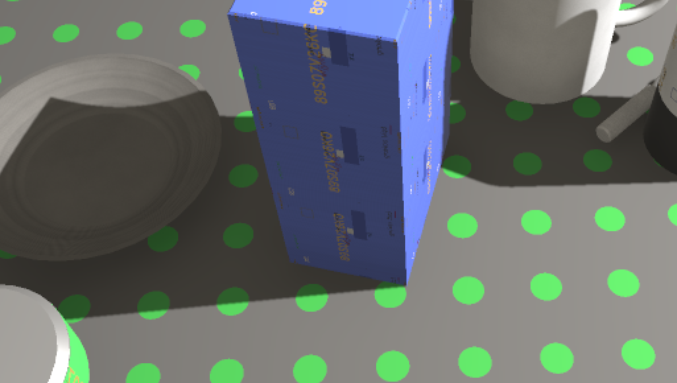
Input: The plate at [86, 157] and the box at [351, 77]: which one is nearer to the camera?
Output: It's the box.
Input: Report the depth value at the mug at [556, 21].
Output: 44.3 cm from the camera.
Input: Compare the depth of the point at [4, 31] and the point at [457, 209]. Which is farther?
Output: The point at [4, 31] is the farther one.
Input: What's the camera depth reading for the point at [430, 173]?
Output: Somewhere near 44.0 cm.
